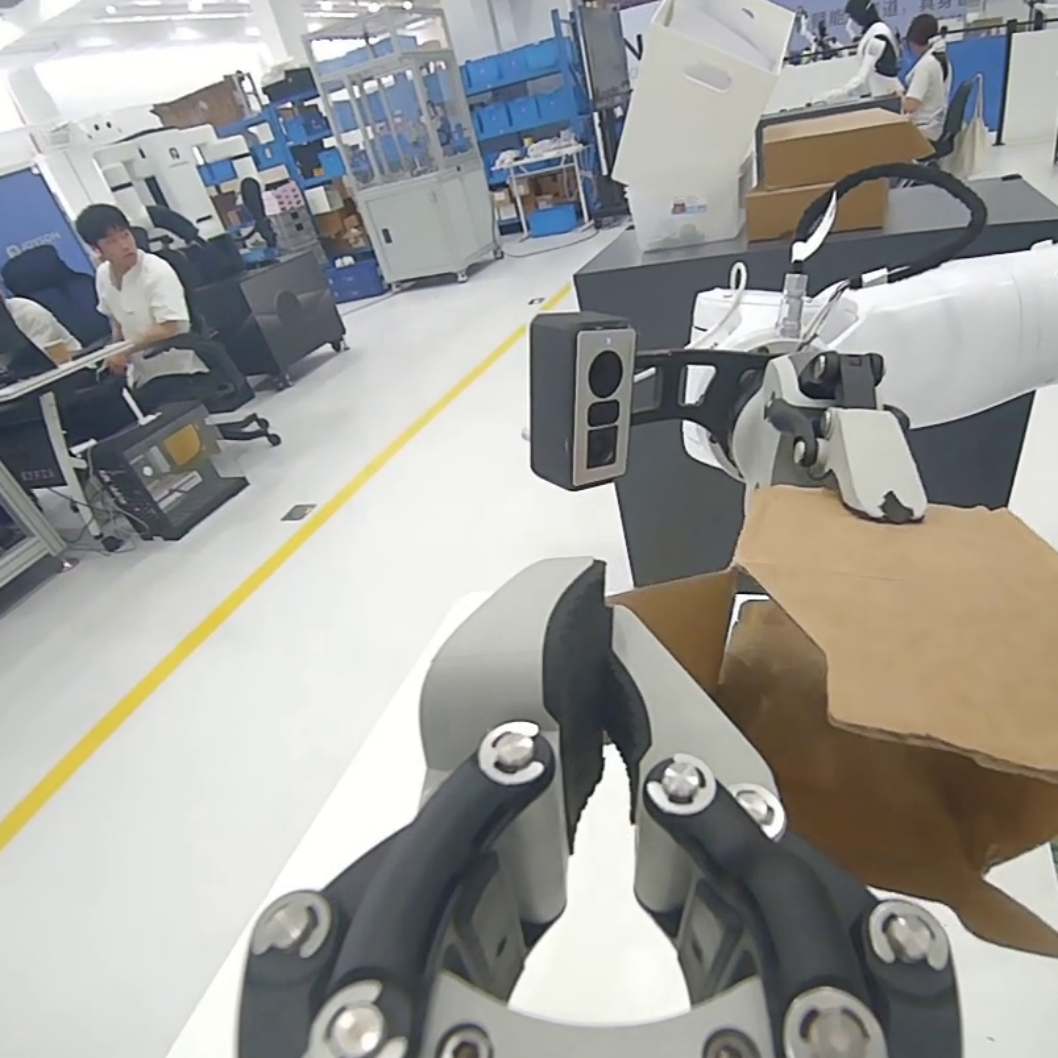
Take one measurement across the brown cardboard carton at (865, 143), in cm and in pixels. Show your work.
Real size ≈ 22.7 cm
Edge pixels: (760, 160), (922, 134)
Apparent size = sqrt((922 - 760)^2 + (160 - 134)^2) = 164 px
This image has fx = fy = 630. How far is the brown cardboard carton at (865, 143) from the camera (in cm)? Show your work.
Depth = focal length * real size / apparent size = 630 * 22.7 / 164 = 87.2 cm
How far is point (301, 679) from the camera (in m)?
1.776
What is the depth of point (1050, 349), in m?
0.355
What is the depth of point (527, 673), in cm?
10.1
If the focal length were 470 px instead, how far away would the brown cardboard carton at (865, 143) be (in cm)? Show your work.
Depth = focal length * real size / apparent size = 470 * 22.7 / 164 = 65.1 cm
